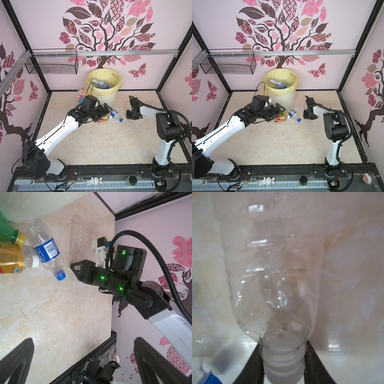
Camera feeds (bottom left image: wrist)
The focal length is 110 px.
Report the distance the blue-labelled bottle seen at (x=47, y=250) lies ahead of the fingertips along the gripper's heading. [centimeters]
Around 21.7 cm to go.
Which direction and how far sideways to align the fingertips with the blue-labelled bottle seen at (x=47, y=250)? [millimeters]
It's 86 mm to the left.
